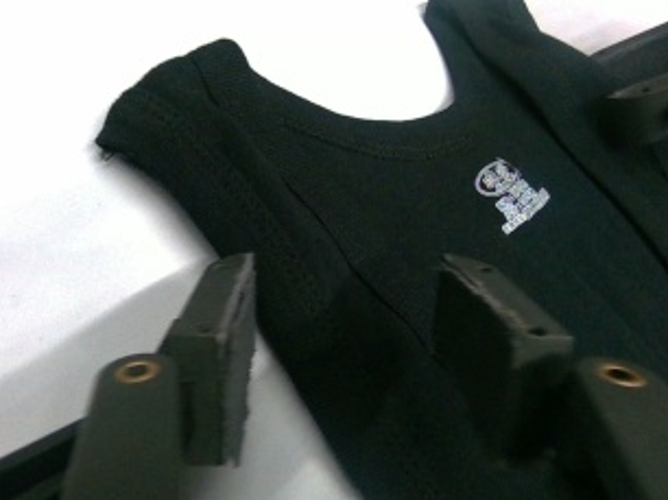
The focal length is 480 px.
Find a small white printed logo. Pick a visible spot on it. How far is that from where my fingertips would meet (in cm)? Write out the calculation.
Where the fingertips would meet: pixel (345, 293), depth ≈ 11.4 cm
Small white printed logo: pixel (511, 195), depth ≈ 16.3 cm
Forward = object depth - fingertip depth = 16.3 - 11.4 = 4.9 cm
Right of the fingertips ≈ 6.2 cm
Down from the fingertips ≈ -3.1 cm
Straight-line distance = sqrt(forward^2 + right^2 + down^2) = sqrt(4.9^2 + 6.2^2 + (-3.1)^2) = 8.5 cm
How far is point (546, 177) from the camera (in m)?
0.176
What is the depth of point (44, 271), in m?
0.103
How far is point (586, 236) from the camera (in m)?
0.168
